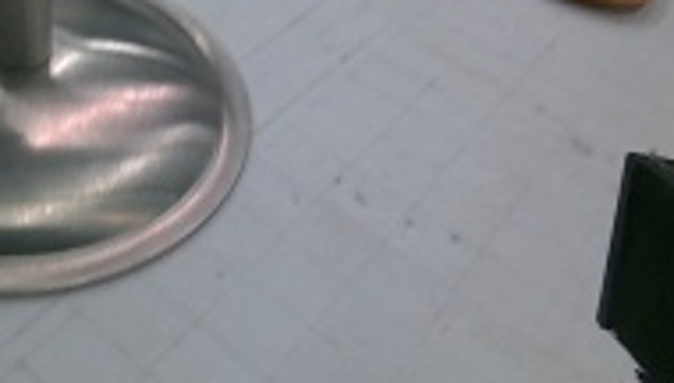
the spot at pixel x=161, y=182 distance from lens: 22.2cm.
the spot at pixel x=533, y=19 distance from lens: 34.0cm.
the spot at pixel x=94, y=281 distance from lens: 19.7cm.
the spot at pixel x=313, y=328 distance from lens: 20.9cm.
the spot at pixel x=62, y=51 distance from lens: 24.3cm.
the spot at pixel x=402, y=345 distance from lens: 21.3cm.
